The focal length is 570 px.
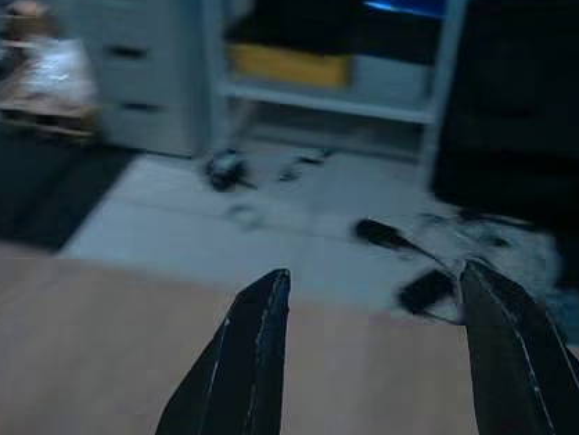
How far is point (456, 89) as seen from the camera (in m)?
1.124

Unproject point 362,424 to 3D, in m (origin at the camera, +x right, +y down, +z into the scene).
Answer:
(0.025, 0.072, 0.195)

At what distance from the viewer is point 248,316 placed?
8.2 centimetres

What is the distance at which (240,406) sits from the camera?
67 millimetres

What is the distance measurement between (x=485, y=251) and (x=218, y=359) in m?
1.170

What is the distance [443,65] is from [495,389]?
114.5cm

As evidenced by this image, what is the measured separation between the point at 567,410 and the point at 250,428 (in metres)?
0.038

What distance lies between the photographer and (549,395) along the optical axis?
0.068m

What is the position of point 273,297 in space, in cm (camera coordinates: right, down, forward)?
(-0.2, 1.2, 8.3)

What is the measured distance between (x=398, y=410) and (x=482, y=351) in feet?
0.396

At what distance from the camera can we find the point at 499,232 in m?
1.213

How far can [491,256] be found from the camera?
3.786 feet

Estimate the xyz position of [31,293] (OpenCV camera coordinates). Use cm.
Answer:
(-11.0, 3.2, 25.1)

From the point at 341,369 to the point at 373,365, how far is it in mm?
12

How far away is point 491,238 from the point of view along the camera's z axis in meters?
1.197

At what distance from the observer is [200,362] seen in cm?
7.9

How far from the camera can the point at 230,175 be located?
1.303 meters
